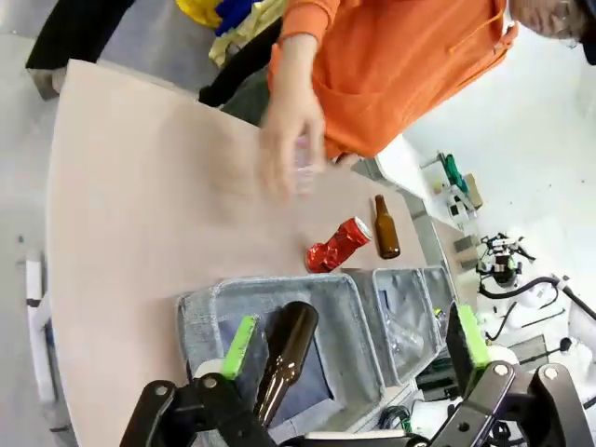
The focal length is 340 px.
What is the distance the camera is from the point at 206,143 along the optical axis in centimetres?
51.4

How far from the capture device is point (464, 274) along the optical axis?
1.969 m

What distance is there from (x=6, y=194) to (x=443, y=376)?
8.892ft

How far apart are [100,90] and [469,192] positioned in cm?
290.2

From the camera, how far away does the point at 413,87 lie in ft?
2.075

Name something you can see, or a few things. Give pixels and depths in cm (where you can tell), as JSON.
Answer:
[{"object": "table", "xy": [141, 234], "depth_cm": 36.9}, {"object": "dented red metal can", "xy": [337, 247], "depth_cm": 57.2}, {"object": "brown glass bottle", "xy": [284, 358]}]

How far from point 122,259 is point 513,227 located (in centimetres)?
354.3

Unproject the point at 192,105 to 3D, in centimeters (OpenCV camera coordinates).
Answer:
(-17.6, -20.4, 51.8)

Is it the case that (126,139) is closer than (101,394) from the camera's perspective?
No

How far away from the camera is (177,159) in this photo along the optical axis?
45.3 centimetres

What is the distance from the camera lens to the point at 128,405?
0.278 m

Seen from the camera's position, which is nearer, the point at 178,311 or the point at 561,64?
the point at 178,311

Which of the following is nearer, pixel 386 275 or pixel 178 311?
pixel 178 311

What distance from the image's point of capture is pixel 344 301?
533mm

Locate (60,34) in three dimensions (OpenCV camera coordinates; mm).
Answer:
(-812, -663, 809)

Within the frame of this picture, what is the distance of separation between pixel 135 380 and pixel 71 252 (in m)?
0.147

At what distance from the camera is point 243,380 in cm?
10.3

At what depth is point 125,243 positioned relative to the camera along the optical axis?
347 millimetres
